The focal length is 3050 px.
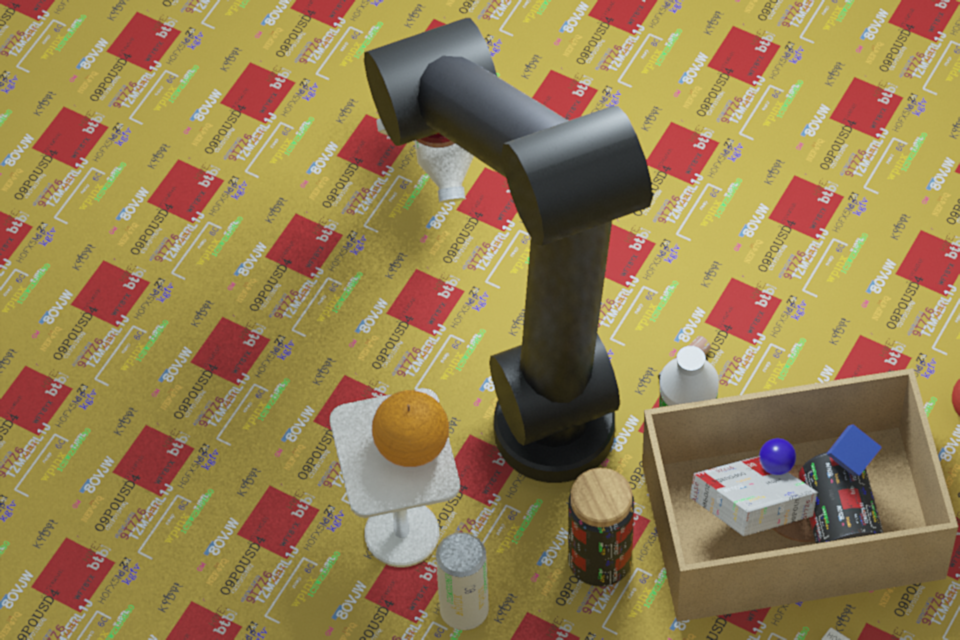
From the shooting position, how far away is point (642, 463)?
3422mm

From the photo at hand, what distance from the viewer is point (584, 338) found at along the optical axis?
318.5 cm

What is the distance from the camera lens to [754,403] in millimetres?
3343

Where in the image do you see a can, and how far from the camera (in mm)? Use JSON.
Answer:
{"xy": [840, 501], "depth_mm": 3308}

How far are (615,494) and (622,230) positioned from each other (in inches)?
18.26

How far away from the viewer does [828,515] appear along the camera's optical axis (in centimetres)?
330.6

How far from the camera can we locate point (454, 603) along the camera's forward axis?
3.269 m

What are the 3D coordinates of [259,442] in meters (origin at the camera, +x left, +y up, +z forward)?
(0.250, -0.139, 3.456)

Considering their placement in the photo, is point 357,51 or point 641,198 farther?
point 357,51

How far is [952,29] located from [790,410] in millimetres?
636

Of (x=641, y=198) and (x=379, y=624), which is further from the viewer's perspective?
(x=379, y=624)

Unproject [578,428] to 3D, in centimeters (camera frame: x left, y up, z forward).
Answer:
(-10.9, -12.0, 338.9)

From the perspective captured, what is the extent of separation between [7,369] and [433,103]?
0.709m

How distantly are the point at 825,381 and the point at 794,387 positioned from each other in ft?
0.496

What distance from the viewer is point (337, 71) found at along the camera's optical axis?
3732mm

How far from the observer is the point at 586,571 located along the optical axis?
3.320 meters

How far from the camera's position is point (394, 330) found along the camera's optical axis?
353.2 cm

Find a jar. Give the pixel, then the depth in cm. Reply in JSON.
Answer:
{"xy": [600, 527], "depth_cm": 323.5}
